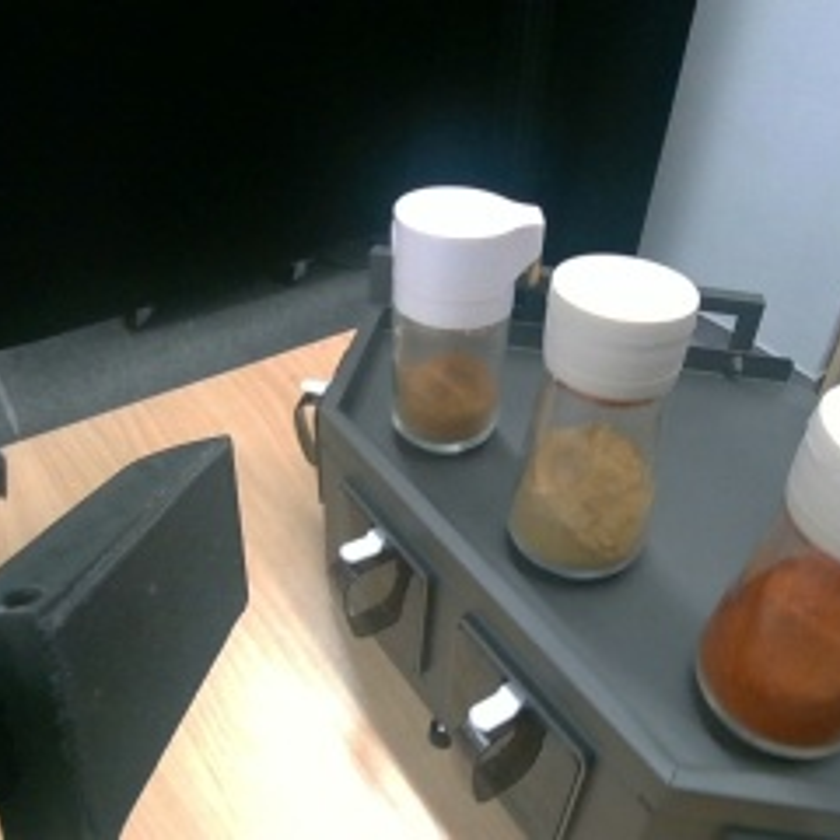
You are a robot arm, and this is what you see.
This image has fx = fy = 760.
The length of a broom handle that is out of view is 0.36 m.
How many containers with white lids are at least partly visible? Three containers
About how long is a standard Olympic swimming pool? A standard Olympic swimming pool is about 50 metres long.
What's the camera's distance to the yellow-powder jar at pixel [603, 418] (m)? The depth is 0.302 m.
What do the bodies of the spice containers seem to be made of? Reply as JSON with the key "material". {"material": "glass"}
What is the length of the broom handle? The broom handle is 0.36 m long.
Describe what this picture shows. Glass spice jars with white lids stand on a dark grey surface with knobs along its side, next to a light wooden surface and a dark gripper part.
